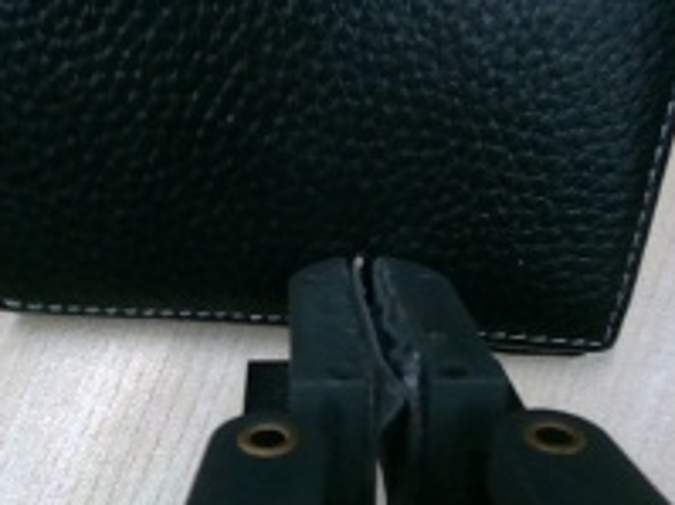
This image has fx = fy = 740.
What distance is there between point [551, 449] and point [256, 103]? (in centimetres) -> The distance is about 5.3 cm.
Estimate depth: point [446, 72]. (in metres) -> I'd say 0.091 m.
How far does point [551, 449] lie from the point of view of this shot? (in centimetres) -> Roughly 6.6 cm from the viewpoint.
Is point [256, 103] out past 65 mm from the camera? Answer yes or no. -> Yes
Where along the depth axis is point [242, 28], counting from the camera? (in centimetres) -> The depth is 8.8 cm.
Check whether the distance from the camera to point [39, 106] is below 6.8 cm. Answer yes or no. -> No
